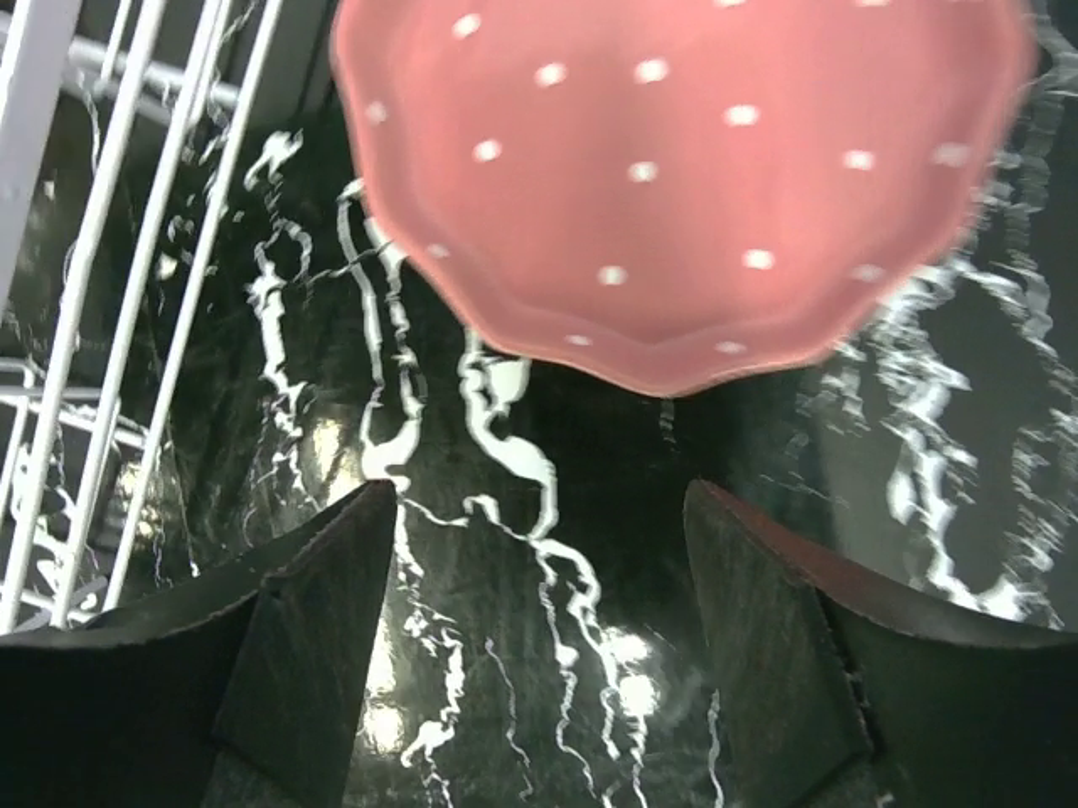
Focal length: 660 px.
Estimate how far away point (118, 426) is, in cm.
23.1
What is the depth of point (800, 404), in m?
0.219
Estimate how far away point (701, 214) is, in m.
0.206
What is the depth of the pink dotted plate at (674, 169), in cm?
19.3
